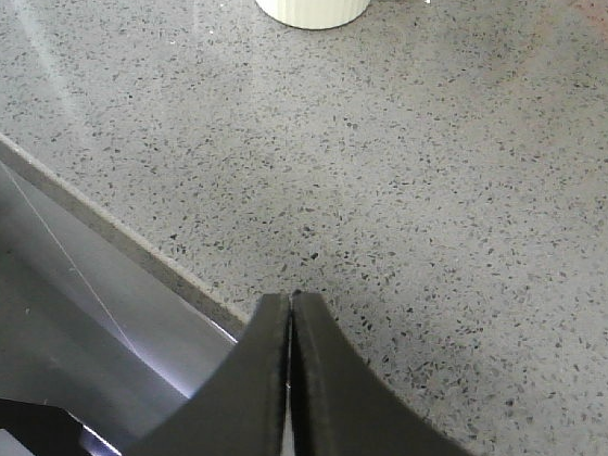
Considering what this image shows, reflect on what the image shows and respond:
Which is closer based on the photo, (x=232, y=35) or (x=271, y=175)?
(x=271, y=175)

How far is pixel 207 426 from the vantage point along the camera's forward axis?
68 mm

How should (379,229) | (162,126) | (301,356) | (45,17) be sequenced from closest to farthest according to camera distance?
1. (301,356)
2. (379,229)
3. (162,126)
4. (45,17)

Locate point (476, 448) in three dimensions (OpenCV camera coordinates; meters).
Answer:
(0.065, 0.083, 0.210)

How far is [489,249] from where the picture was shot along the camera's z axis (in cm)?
25.1

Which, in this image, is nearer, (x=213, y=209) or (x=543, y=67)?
(x=213, y=209)

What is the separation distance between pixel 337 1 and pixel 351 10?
0.048 feet

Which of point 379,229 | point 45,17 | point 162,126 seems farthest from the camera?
point 45,17

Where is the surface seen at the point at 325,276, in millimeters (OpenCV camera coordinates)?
(9, 21, 239)

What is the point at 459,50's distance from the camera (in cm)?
31.7

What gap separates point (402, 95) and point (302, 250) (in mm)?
114

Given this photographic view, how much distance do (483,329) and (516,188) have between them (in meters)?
0.08

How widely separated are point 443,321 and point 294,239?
7.4 centimetres

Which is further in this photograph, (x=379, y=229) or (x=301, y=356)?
(x=379, y=229)

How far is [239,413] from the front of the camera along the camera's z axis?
0.234 ft

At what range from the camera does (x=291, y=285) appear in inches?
9.30

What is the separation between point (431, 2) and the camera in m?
0.34

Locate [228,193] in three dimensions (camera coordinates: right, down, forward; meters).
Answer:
(-0.037, -0.017, 0.258)

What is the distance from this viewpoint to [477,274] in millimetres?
244

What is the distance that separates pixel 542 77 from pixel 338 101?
0.396 feet

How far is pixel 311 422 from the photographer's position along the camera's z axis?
7.1 cm

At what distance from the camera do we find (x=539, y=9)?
34.0 cm

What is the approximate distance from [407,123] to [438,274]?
8.9 centimetres
